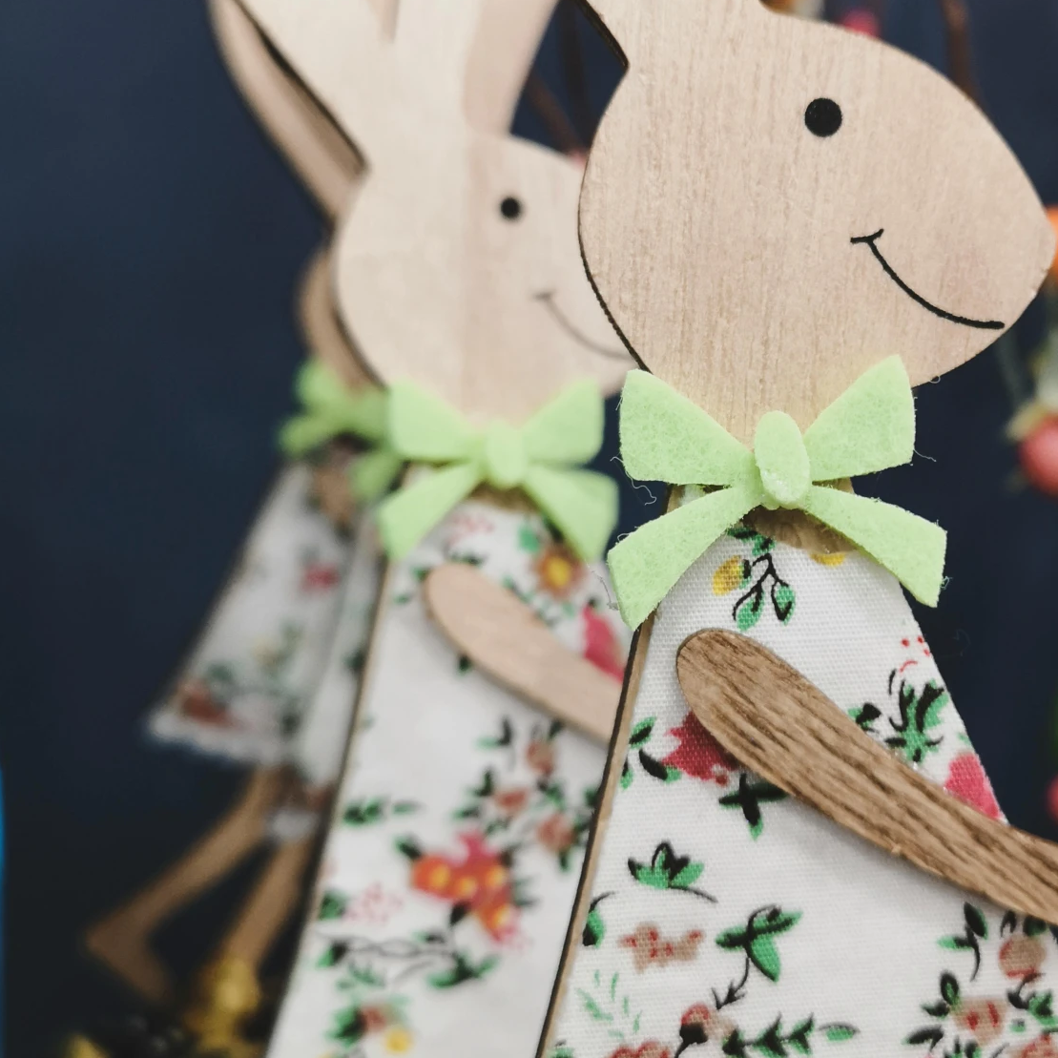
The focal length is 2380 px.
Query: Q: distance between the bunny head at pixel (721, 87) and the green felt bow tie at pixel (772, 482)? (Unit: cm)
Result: 4 cm.
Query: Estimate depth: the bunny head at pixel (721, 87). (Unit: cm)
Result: 22 cm.
